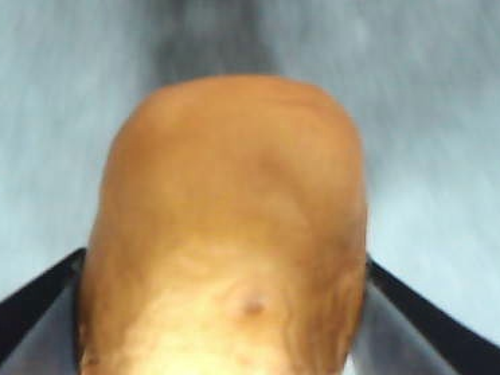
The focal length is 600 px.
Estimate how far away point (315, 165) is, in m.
0.099
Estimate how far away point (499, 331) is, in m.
0.176
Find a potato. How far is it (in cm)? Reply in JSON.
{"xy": [222, 284], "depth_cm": 9.1}
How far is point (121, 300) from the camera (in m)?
0.096
